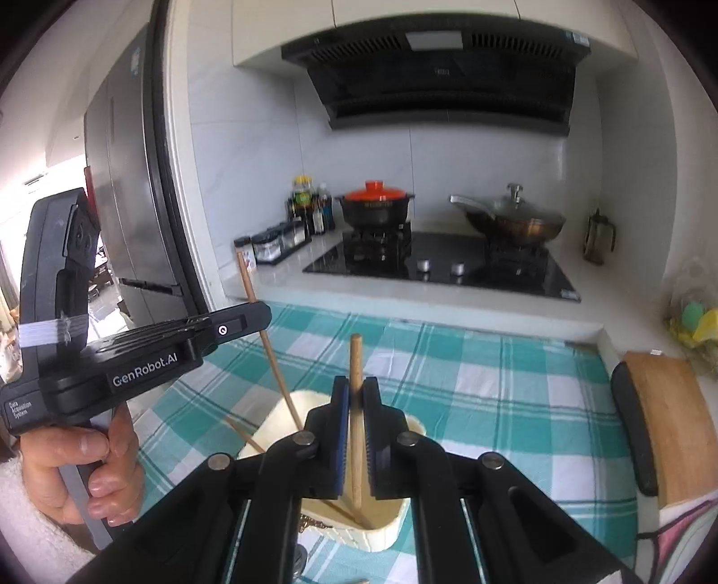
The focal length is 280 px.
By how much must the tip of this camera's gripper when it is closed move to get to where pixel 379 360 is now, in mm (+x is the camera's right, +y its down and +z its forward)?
(47, 59, 388)

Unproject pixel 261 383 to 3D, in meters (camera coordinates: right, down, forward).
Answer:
(-0.176, 0.138, 0.493)

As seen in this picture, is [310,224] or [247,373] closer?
[247,373]

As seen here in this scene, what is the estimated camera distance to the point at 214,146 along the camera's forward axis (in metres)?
0.651

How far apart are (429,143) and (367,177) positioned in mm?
293

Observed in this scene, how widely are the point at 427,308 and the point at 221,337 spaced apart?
48.9cm

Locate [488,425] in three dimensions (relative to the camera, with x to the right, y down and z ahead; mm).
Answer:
(206, 175, 360)

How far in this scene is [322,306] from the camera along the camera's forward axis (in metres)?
0.681

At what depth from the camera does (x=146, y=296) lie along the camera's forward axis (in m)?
1.011

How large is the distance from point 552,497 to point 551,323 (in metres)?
0.361

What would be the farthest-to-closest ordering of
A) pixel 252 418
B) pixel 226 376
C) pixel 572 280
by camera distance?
pixel 572 280, pixel 226 376, pixel 252 418

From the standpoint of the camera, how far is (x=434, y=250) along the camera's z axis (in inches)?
32.49

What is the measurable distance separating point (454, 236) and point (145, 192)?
110.6 centimetres

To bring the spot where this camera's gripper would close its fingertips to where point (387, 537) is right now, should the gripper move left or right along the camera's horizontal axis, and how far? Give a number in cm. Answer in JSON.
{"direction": "right", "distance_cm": 3.0}

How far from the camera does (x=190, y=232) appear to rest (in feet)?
2.158

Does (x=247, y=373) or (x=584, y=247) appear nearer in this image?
(x=247, y=373)

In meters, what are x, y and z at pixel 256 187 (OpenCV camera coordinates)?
(-0.344, -0.437, 0.869)

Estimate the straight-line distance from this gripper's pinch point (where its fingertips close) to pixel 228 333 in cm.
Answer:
8.2

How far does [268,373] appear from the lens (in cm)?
51.7

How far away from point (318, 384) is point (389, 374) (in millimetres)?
128

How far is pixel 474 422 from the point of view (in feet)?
1.217

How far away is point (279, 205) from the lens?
3.295 ft

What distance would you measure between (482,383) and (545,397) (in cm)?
12.4

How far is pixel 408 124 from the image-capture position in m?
0.863

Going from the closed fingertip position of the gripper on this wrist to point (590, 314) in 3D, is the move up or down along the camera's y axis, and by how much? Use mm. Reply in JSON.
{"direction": "up", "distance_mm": 28}

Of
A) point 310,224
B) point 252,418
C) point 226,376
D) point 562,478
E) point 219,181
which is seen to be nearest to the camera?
point 562,478

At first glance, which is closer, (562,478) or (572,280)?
(562,478)
